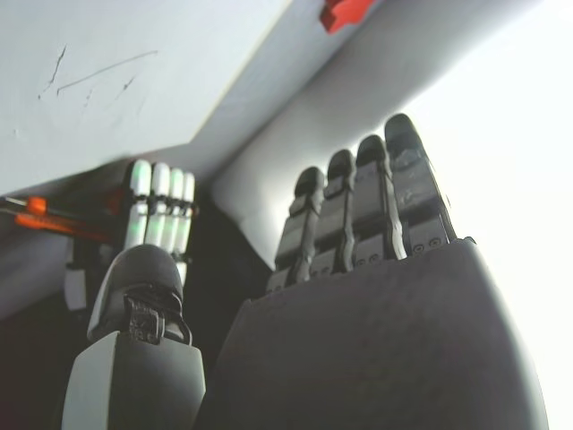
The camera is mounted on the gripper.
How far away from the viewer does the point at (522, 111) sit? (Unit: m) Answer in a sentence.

That's 0.314 meters.

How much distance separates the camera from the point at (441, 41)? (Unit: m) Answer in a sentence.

It's about 0.309 meters away.

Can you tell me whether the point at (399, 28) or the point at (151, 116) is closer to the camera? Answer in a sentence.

The point at (151, 116) is nearer the lens.

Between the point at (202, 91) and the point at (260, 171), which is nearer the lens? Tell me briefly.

Going with the point at (202, 91).

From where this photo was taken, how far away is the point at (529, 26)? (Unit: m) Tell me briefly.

Approximately 0.274 meters.

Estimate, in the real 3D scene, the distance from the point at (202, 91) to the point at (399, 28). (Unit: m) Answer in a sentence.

My estimate is 0.228 meters.

